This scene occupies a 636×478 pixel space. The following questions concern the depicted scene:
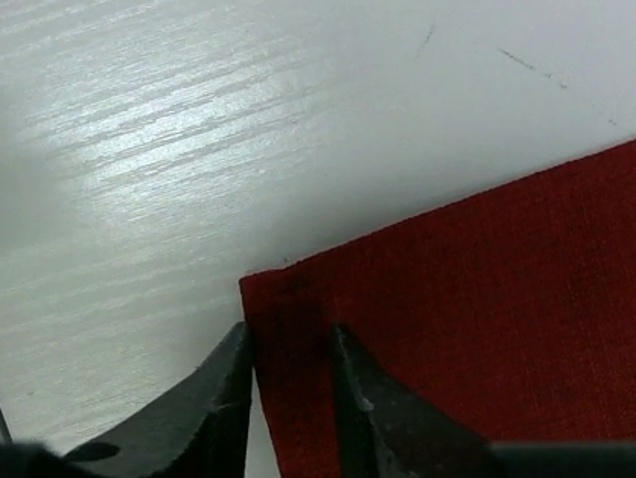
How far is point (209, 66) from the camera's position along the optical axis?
0.14m

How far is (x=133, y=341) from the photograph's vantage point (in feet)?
0.48

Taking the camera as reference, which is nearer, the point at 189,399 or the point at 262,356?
the point at 189,399

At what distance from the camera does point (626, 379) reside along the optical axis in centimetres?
15.4

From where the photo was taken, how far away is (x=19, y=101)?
14.0cm

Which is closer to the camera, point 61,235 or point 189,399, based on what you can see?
point 189,399

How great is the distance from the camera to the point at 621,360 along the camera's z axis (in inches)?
6.03

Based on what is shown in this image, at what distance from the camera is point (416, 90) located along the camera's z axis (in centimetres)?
14.7

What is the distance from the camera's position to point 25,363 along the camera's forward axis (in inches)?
5.69

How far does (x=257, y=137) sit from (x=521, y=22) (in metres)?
0.07

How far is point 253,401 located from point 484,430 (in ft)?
0.19

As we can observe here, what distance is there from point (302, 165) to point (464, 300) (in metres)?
0.05

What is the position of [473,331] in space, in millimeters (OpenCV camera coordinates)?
(39, 23, 149)

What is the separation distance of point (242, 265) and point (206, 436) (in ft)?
0.23

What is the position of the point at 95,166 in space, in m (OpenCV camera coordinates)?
(-0.054, -0.018, 0.142)

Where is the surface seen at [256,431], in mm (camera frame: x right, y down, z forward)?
(-16, 49, 150)

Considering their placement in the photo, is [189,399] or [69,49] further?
[69,49]

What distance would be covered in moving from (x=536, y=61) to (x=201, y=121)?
0.08 m

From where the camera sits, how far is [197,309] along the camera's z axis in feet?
0.48

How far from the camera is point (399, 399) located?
96 mm

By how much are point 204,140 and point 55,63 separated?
4.0 centimetres
